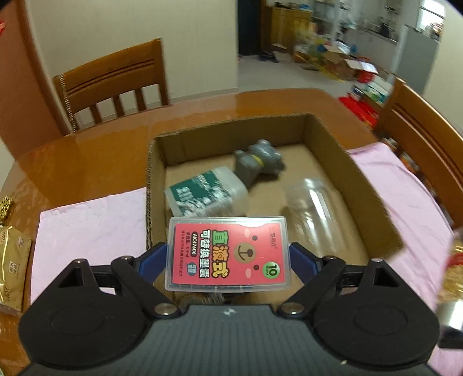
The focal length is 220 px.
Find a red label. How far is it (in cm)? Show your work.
Pixel: (217, 253)
Opposite edges: (173, 254), (283, 254)
Apparent size = 283 − 173 = 110 px
Actual size ≈ 7.2 cm
Distance from the camera = focal length × actual size / apparent size = 220 × 7.2 / 110 = 14.4 cm
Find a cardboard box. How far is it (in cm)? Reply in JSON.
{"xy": [179, 156], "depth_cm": 31.8}
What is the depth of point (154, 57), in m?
0.559
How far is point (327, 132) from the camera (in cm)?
28.2
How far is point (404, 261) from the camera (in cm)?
22.6
